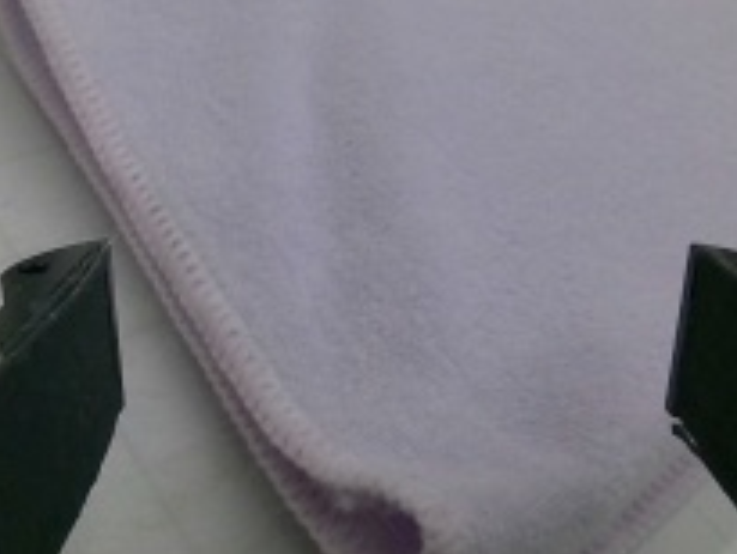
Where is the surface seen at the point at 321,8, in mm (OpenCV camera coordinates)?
(-12, -65, 187)

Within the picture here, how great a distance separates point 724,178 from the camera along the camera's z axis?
0.660 feet

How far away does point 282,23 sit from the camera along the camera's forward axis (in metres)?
0.179

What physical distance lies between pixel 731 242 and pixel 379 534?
0.438 ft

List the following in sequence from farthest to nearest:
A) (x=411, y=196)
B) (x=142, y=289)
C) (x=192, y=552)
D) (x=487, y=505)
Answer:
(x=411, y=196)
(x=142, y=289)
(x=192, y=552)
(x=487, y=505)

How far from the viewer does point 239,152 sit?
0.150m

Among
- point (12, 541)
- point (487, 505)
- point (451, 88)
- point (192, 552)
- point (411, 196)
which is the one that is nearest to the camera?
point (12, 541)

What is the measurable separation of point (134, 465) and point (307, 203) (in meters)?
0.057

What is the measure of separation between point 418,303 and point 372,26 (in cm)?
8.5

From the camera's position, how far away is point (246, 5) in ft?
0.586

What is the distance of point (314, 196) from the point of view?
15.0 cm

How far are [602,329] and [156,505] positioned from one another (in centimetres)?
8.6

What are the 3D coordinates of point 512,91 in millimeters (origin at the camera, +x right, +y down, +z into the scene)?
(35, -46, 194)

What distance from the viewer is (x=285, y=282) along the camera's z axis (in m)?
0.129

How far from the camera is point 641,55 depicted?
224mm

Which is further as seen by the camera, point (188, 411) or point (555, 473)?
point (188, 411)

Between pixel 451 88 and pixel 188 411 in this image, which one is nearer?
pixel 188 411

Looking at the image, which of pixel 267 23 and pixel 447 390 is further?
pixel 267 23

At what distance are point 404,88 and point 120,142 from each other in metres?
0.071

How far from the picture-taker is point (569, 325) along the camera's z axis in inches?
5.82

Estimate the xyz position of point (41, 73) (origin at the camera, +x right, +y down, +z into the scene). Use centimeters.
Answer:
(-6.5, -4.1, 15.0)

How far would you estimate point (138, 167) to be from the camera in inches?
5.37

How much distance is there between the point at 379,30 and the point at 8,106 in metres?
0.088
